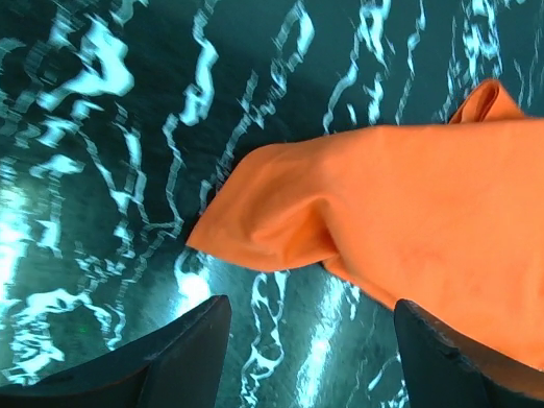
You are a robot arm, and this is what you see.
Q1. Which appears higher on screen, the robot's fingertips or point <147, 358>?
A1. The robot's fingertips.

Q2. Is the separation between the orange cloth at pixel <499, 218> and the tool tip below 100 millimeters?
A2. No.

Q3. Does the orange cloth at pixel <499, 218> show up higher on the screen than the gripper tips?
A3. Yes.

